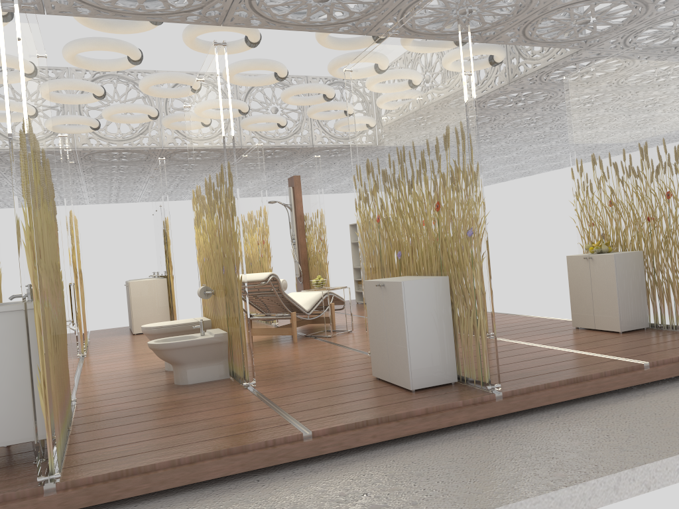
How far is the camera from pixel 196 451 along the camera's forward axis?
299cm

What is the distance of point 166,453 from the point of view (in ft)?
9.85

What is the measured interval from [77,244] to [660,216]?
643cm

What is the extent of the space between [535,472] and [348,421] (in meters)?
1.02

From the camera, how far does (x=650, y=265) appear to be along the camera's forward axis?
17.7ft

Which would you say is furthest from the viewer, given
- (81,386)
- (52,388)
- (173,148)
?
(173,148)

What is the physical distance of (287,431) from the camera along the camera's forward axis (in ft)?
10.5

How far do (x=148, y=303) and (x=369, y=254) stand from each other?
4.93 meters

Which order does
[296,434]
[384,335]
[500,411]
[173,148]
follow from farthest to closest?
[173,148]
[384,335]
[500,411]
[296,434]

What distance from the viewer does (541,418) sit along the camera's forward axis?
358 centimetres

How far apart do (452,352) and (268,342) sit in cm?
319

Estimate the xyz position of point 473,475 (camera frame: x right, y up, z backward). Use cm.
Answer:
(64, -105, -280)

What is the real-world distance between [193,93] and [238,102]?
8.01 feet

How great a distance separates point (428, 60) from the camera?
3.98 metres

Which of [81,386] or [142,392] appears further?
[81,386]

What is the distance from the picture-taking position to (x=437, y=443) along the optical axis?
330 cm

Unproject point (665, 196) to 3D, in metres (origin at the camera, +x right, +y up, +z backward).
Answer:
(2.88, 0.51, -5.20)

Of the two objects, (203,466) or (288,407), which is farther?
(288,407)

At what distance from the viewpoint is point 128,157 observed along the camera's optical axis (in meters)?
9.51

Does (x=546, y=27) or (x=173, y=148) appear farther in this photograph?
(x=173, y=148)

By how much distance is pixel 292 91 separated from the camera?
292 inches

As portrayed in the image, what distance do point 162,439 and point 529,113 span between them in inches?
293

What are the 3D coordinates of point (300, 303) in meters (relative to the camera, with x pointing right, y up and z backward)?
(-0.47, -0.59, -7.07)
